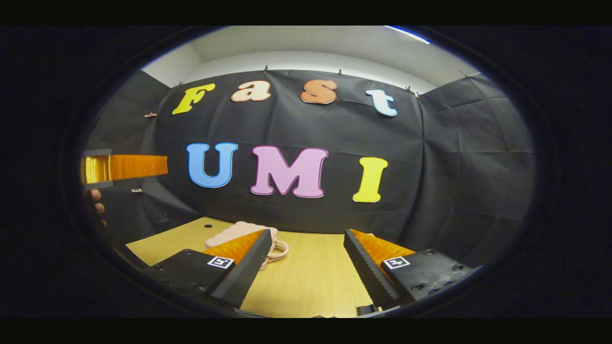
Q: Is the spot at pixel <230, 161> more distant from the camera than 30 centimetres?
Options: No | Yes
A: Yes
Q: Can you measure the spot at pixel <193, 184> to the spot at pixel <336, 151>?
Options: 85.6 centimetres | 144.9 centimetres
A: 85.6 centimetres
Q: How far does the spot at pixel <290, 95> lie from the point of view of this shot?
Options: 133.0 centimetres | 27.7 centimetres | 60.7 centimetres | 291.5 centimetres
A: 60.7 centimetres
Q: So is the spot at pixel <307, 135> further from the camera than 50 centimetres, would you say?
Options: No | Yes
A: Yes
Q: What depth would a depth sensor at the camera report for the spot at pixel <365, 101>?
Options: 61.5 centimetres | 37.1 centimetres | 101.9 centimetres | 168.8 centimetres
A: 61.5 centimetres
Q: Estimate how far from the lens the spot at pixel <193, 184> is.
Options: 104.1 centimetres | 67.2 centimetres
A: 67.2 centimetres
